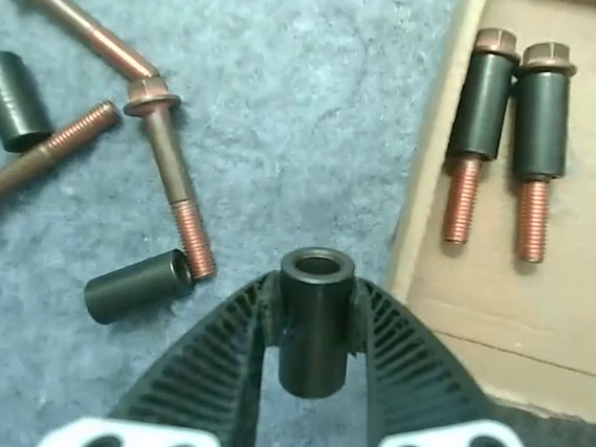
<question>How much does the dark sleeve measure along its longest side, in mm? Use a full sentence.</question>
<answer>The estimate for the length of the dark sleeve is 38 mm.</answer>
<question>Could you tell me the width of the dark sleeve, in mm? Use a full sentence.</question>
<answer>Side to side, the width of the dark sleeve is about 18 mm.</answer>
